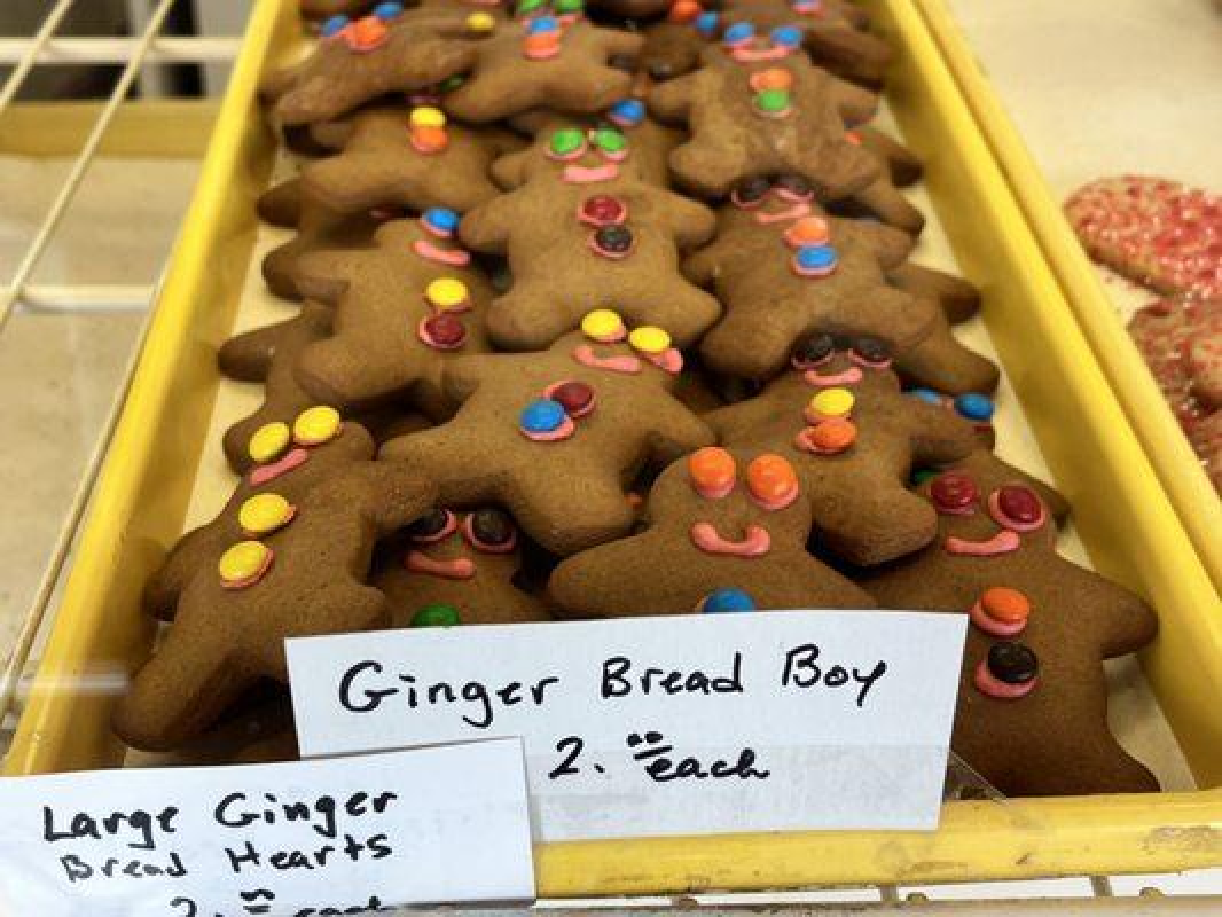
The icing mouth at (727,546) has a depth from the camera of 22.0 in.
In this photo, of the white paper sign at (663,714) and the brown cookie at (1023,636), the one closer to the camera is the white paper sign.
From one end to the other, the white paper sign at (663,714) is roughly 5.8 in.
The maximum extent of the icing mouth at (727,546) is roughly 0.8 in.
